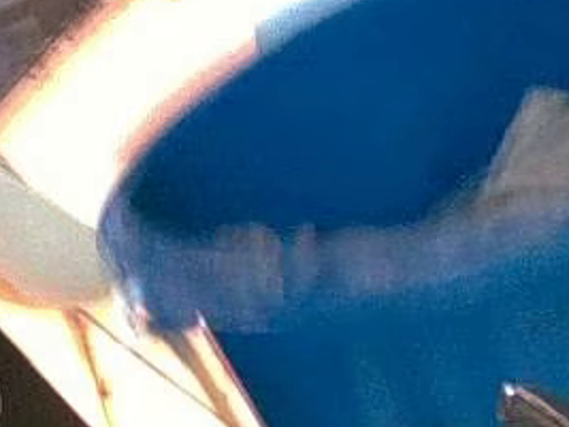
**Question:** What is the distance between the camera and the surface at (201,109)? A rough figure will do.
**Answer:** 0.46 meters from the camera.

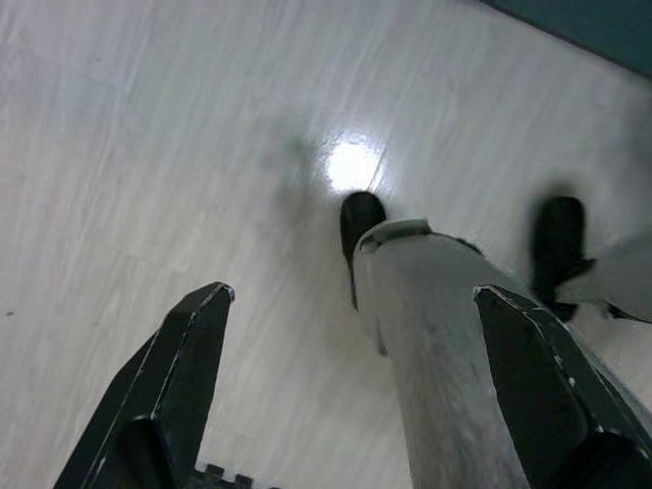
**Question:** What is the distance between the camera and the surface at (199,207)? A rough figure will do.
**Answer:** 0.60 meters from the camera.

